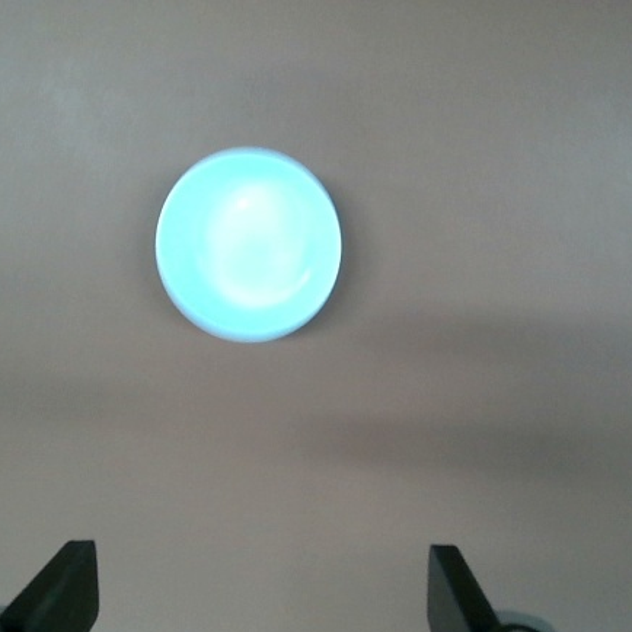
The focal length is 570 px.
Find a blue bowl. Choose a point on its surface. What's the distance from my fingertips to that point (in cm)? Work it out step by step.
Where the fingertips would meet: pixel (268, 556), depth ≈ 16.4 cm
Blue bowl: pixel (248, 232), depth ≈ 39.5 cm
Ahead = object depth - fingertip depth = 39.5 - 16.4 = 23.1 cm
Right of the fingertips ≈ -2.9 cm
Down from the fingertips ≈ -14.3 cm
Distance = √(ahead² + right² + down²) = √(23.1² + (-2.9)² + (-14.3)²) = 27.3 cm
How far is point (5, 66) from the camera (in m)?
0.379
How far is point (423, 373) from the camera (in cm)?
42.2
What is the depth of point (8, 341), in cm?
42.2
